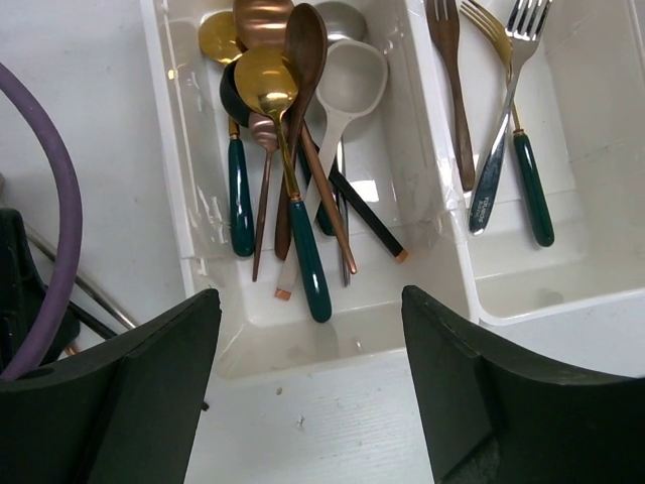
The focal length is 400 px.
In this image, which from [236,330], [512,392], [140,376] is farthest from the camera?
[236,330]

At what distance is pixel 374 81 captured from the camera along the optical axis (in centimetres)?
25.8

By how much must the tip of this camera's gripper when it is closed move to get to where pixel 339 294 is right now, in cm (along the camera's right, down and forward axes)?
(1.6, 1.7, 14.0)

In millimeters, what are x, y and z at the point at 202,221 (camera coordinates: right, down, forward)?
(-69, -13, 224)

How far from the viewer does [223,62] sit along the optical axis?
285 millimetres

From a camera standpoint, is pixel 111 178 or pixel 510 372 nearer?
pixel 510 372

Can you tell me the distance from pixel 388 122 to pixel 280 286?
0.139 m

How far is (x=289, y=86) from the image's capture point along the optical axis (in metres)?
0.254

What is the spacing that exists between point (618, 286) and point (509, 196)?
0.332 ft

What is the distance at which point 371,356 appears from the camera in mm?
200

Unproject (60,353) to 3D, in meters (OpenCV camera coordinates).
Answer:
(-0.174, 0.072, 0.260)

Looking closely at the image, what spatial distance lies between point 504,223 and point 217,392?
246mm

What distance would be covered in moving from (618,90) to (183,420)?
0.307 m

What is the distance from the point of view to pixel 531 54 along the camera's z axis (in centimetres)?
29.8

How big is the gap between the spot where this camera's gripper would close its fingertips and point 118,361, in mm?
78

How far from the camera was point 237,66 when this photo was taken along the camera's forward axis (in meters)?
0.252

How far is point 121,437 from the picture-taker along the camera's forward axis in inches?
3.04

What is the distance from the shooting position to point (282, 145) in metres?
0.256

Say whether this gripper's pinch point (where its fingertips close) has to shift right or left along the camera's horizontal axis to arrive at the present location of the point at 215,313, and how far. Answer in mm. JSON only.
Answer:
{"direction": "left", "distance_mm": 34}

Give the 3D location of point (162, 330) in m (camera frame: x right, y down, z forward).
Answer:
(-0.041, 0.022, 0.100)

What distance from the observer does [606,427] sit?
46 mm

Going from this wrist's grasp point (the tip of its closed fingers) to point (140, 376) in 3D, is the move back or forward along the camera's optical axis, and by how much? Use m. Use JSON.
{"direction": "back", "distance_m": 0.064}

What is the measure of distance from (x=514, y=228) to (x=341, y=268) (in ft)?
0.442

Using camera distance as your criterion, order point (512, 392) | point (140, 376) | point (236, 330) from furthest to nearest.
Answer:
point (236, 330), point (140, 376), point (512, 392)

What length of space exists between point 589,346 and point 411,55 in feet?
0.829

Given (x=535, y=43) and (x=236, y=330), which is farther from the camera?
(x=535, y=43)
